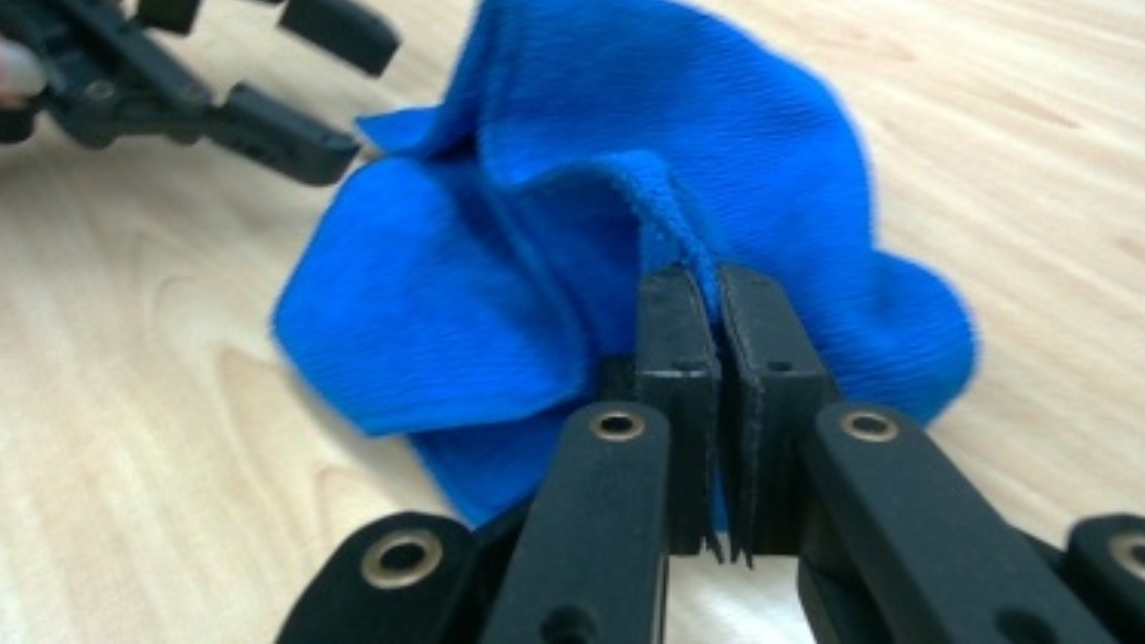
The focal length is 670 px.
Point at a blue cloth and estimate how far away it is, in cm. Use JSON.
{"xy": [474, 341], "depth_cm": 17.1}
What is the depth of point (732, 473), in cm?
8.2
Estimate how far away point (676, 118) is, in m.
0.18
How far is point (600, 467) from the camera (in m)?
0.06
